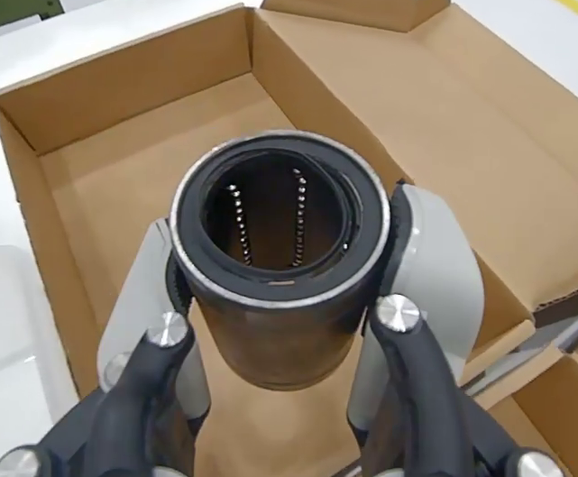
Range to the dark bearing sleeve @ x=277, y=230, in inches? Digits only.
5.2
Range to the point at x=178, y=133, in inches? Digits only.
14.6
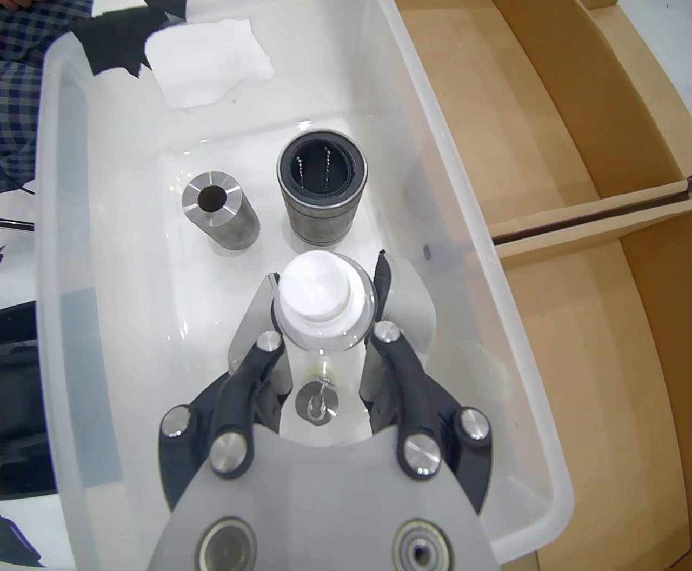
Range to the black-ended linear bearing @ x=321, y=186, in inches? Digits only.
7.1
Range to the steel bushing @ x=218, y=210, in inches? Digits only.
6.6
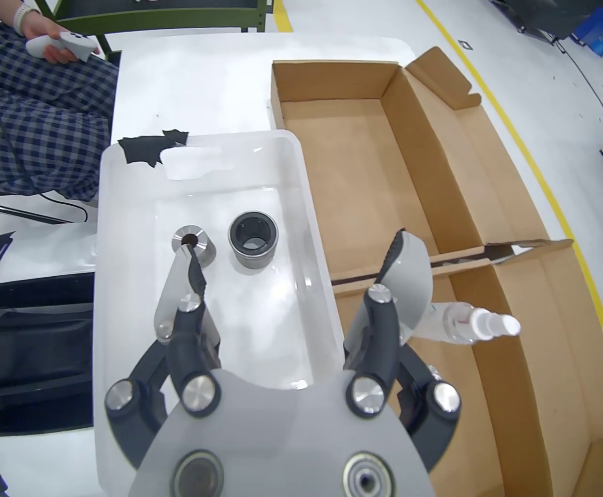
Range to the black bushing @ x=253, y=235, in inches? Digits only.
10.6
Range to the point at x=272, y=316, in inches? Digits only.
10.9
